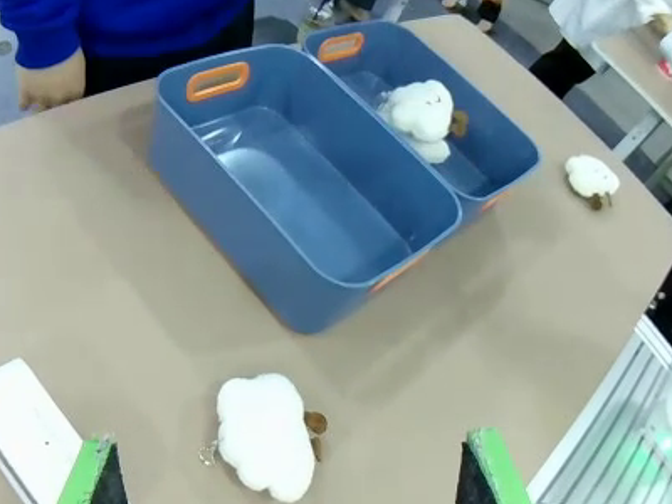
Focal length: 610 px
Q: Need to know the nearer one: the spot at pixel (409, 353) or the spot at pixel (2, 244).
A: the spot at pixel (2, 244)
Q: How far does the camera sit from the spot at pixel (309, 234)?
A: ~24.0 inches
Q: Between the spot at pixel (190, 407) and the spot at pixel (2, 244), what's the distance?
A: ~8.6 inches
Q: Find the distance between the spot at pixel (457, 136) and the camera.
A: ~31.0 inches
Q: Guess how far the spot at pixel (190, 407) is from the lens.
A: ~18.1 inches
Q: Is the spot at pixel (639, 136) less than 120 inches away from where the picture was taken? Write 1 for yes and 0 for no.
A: 1
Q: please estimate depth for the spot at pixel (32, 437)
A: ~13.1 inches
